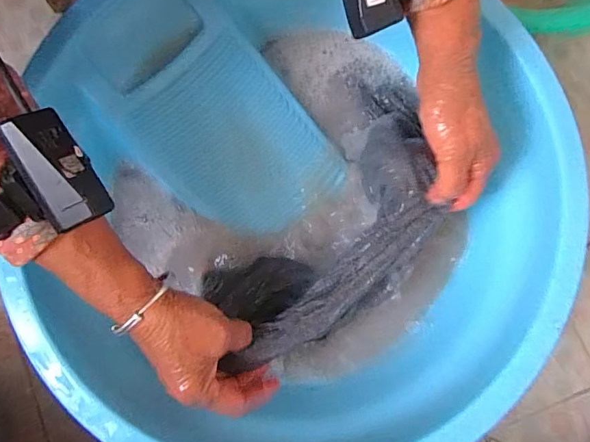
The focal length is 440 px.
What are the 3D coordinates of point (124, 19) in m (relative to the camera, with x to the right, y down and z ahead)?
(-0.158, -0.188, 0.404)

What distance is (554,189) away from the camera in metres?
0.376

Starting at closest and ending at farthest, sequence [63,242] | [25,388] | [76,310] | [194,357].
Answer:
[63,242] → [194,357] → [76,310] → [25,388]

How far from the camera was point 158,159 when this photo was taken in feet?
1.404

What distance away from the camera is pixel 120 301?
30.8cm

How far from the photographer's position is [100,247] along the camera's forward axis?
11.91 inches

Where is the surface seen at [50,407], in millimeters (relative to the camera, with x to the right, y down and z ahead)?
(-287, 218, 521)

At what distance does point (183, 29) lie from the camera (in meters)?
0.418

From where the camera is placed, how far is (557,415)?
51.3 centimetres

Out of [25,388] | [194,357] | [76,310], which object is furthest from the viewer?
[25,388]

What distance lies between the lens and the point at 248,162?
0.454 m

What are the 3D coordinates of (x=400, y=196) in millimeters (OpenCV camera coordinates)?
(88, -21, 370)

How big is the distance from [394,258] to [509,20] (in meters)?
0.235

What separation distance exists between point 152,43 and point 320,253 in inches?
10.38

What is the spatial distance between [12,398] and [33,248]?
32.0cm

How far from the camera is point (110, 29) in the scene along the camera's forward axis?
0.401 meters

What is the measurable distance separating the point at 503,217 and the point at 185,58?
34.0cm

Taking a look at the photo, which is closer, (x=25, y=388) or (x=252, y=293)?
(x=252, y=293)

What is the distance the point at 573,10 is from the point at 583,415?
0.463m

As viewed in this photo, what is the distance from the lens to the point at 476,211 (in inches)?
17.79

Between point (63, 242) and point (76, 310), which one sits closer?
point (63, 242)

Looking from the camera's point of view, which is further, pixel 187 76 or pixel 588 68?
pixel 588 68

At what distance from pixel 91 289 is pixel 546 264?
35.7cm
